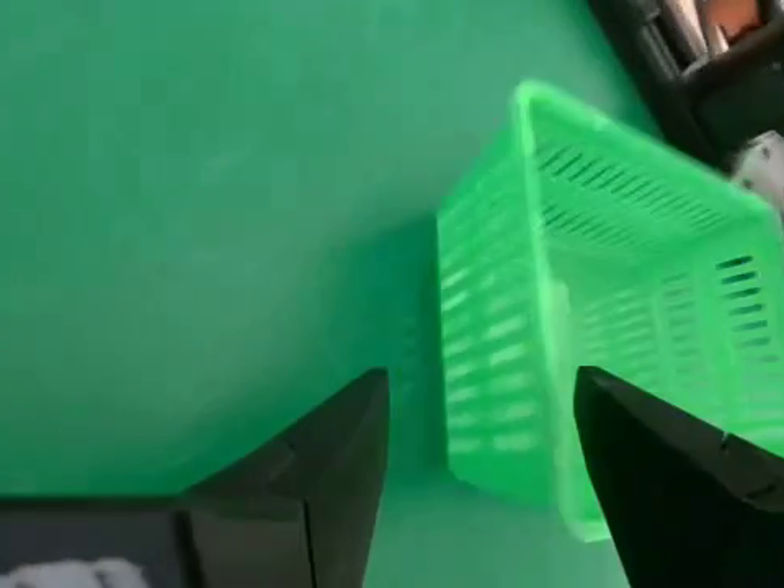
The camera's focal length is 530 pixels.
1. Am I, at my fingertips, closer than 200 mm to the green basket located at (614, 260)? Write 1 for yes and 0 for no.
1
